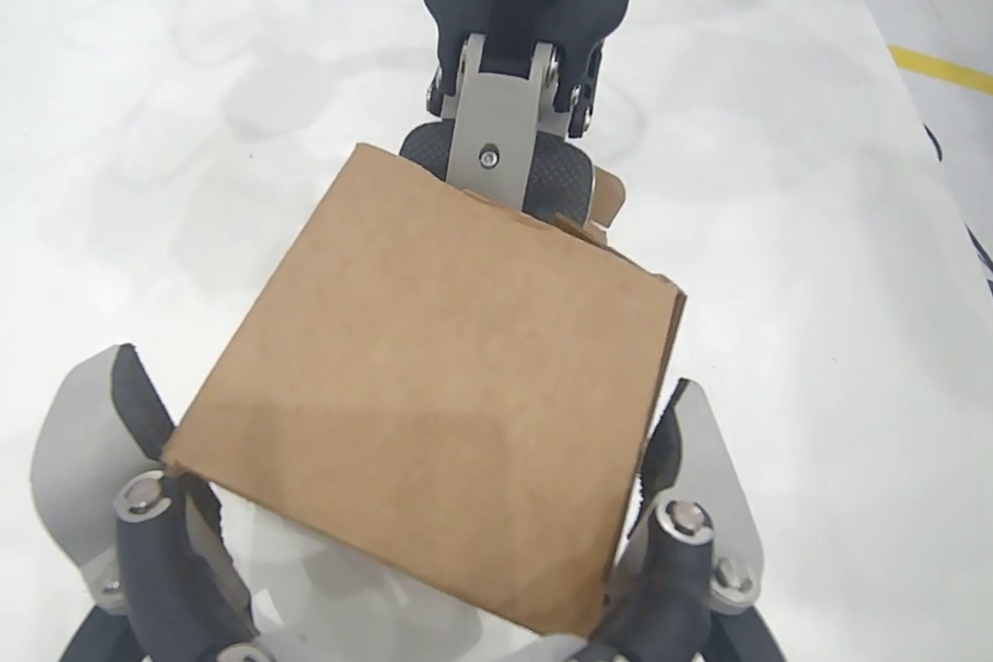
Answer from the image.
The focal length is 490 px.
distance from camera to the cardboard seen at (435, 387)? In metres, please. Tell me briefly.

The distance between the lens and the cardboard seen at (435, 387) is 0.099 metres.

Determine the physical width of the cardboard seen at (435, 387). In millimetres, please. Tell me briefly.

Side to side, the width of the cardboard seen at (435, 387) is about 85 millimetres.

